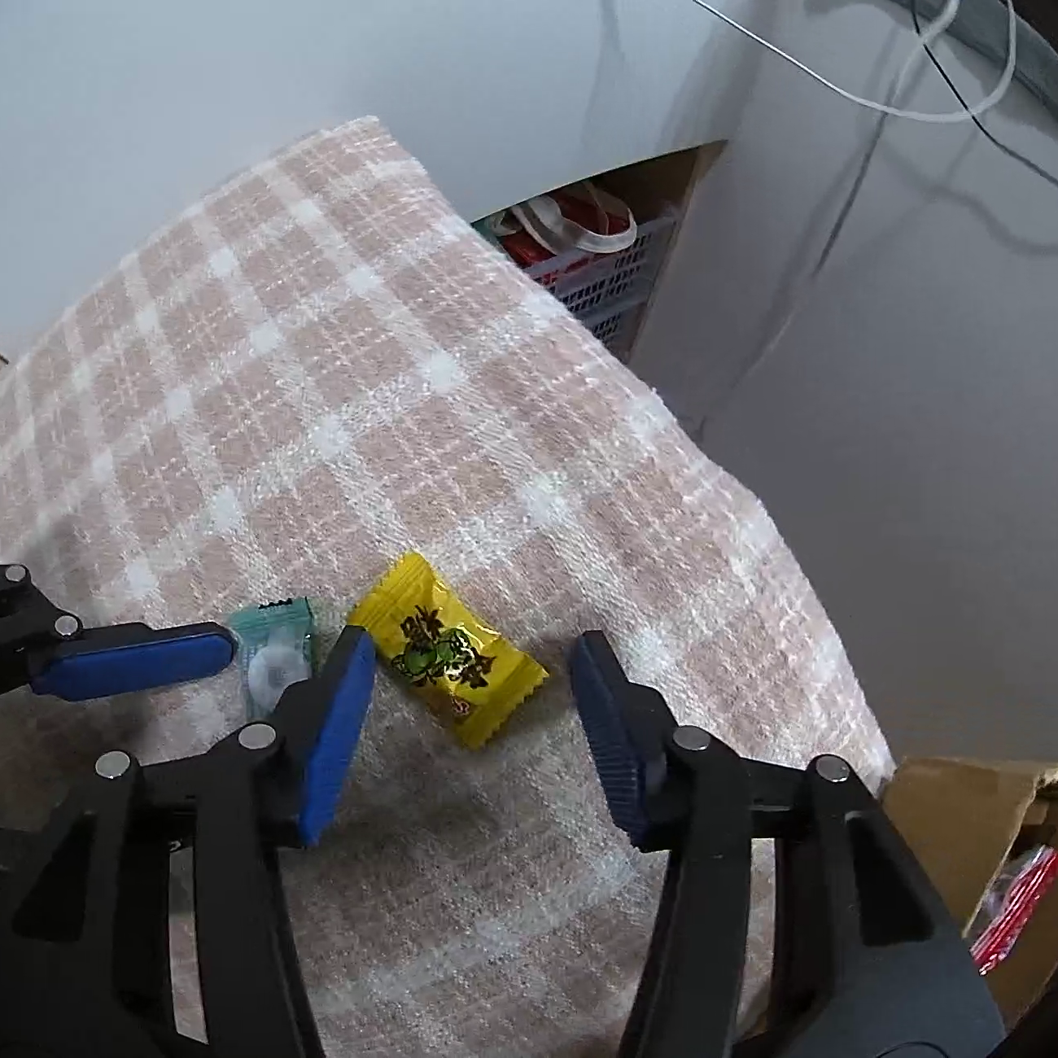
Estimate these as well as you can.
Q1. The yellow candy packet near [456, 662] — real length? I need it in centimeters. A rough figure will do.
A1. ~5cm

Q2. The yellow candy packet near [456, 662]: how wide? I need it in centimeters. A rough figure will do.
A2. ~2cm

